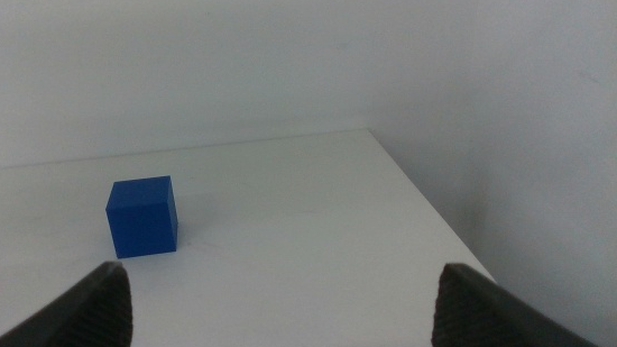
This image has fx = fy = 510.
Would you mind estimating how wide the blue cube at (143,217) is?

I'd put it at 2in.

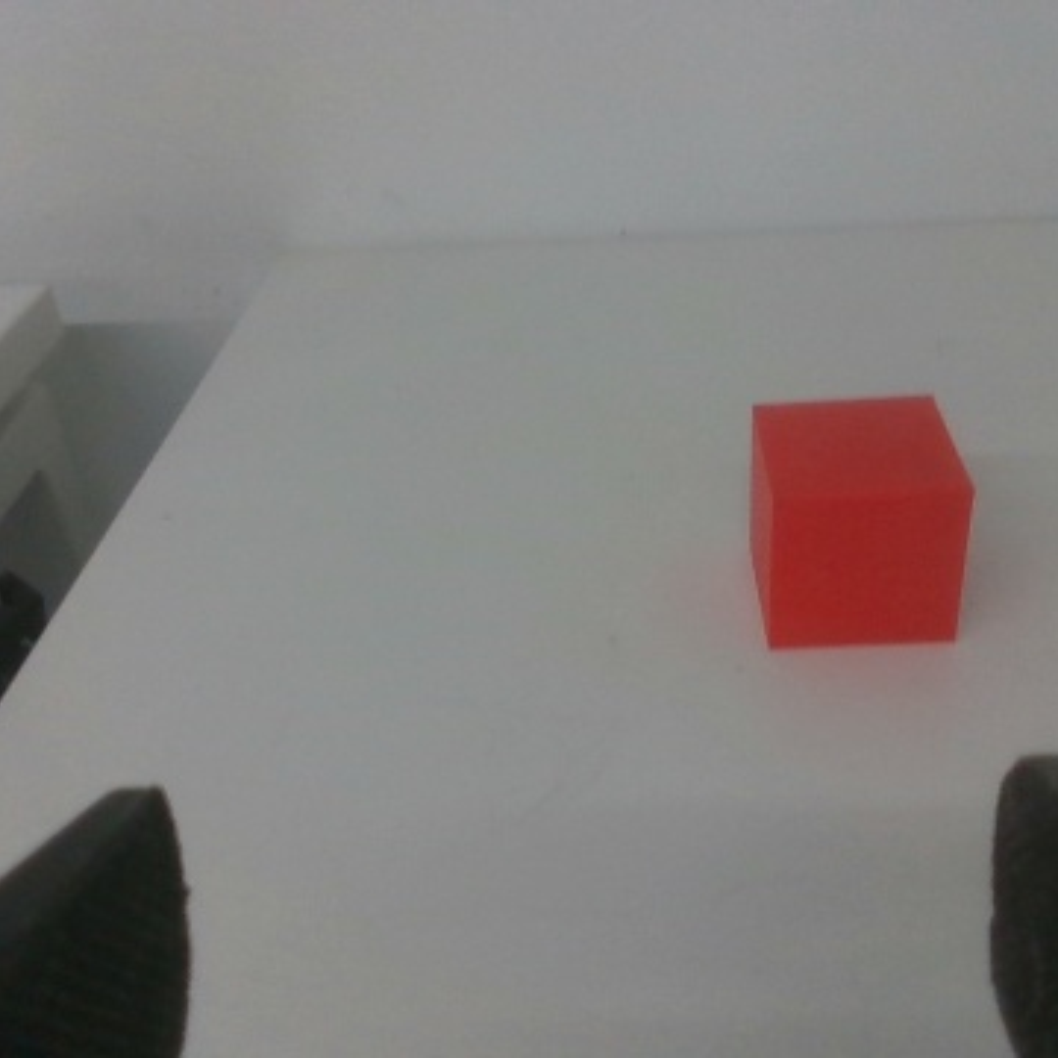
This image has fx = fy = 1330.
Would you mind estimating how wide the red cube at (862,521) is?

I'd put it at 2in.

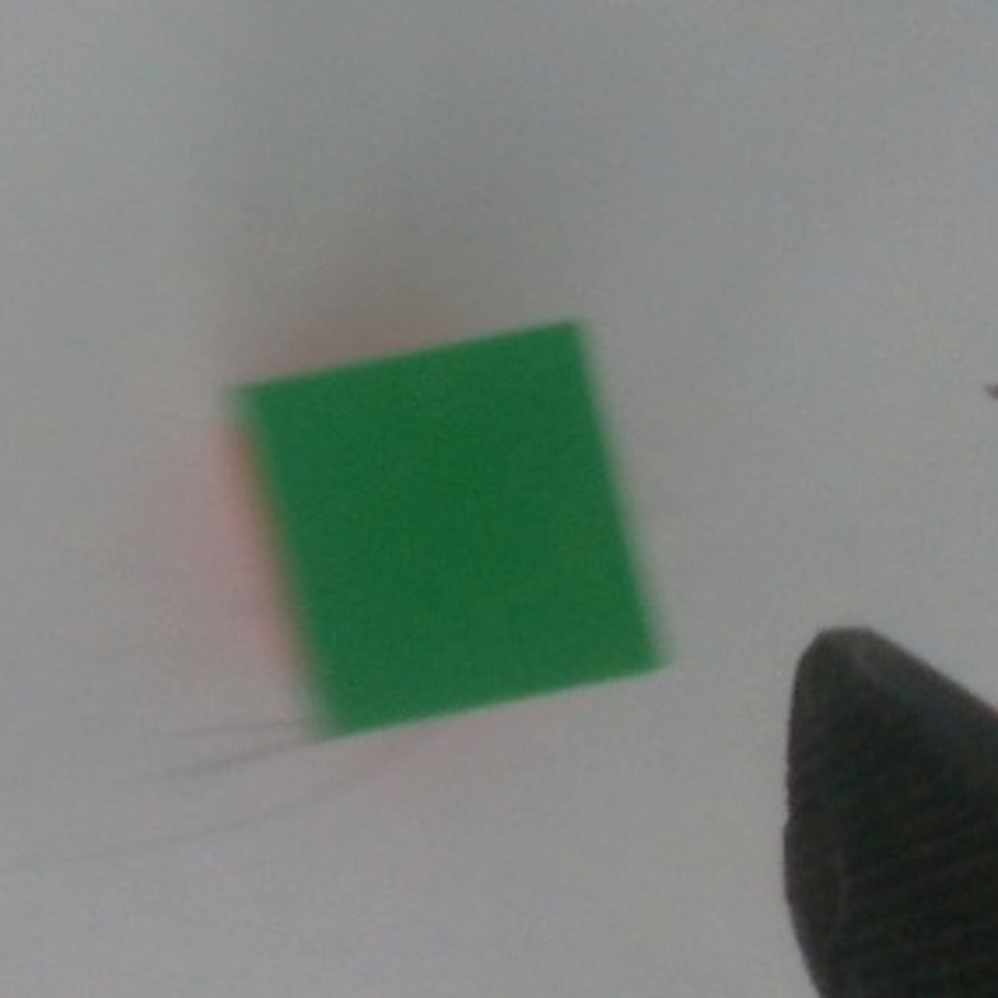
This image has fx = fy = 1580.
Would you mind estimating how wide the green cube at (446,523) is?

I'd put it at 2in.

